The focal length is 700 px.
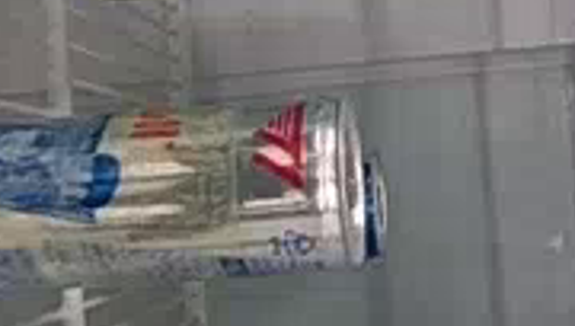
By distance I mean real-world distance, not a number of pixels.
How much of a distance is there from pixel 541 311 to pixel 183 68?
0.288m

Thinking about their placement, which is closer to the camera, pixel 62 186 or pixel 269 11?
pixel 62 186

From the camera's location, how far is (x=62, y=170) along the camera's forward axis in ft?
0.672

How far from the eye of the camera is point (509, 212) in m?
0.448

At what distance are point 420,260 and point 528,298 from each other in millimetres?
76

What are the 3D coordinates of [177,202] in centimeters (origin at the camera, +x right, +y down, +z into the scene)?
(-3.0, 1.1, 19.9)

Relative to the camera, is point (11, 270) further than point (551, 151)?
No

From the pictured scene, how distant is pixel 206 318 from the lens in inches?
18.72

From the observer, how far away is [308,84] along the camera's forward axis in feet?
1.544

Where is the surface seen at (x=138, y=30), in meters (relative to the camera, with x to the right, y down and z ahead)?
(-0.089, -0.082, 0.444)

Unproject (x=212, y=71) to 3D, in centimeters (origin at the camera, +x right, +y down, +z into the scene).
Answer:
(-4.9, -6.2, 48.1)

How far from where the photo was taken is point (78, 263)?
0.677 ft

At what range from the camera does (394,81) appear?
1.511ft

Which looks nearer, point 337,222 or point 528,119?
point 337,222

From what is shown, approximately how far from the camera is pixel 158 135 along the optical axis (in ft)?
0.673

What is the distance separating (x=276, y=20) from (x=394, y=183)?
136mm

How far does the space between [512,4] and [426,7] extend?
0.186 ft

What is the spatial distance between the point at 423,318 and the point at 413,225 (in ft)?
0.204

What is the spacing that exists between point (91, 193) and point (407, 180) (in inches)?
11.48

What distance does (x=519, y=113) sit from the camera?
0.446 m

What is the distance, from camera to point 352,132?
208mm
